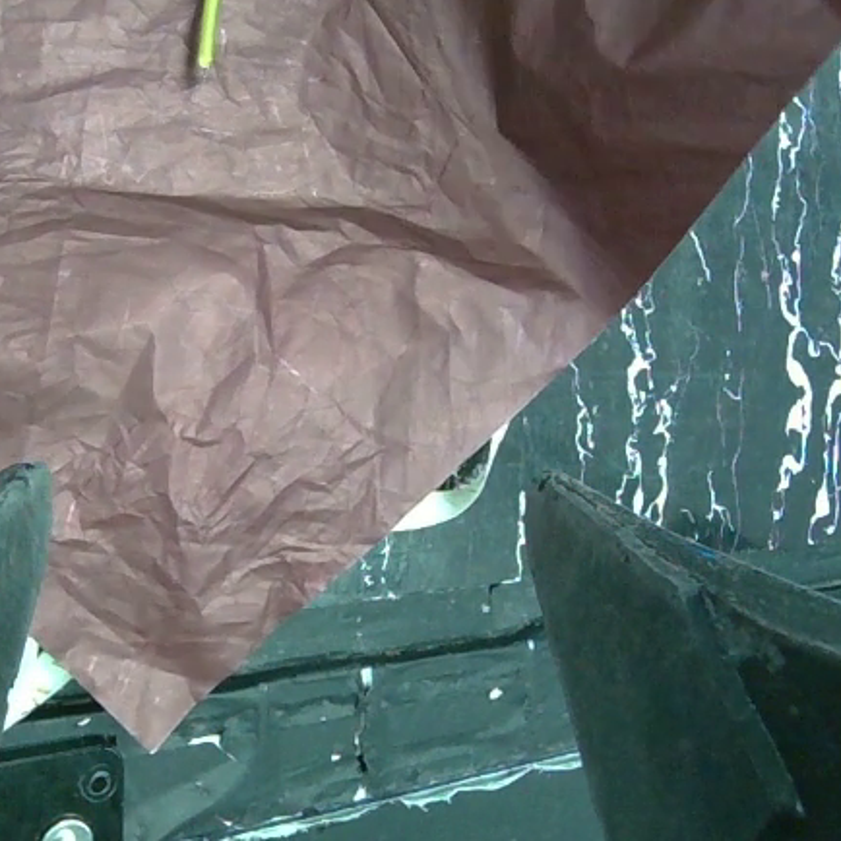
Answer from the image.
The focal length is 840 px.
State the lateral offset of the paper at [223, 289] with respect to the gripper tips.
left: 2.7 cm
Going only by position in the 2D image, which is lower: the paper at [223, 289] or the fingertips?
the fingertips
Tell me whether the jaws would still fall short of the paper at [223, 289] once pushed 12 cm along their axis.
yes
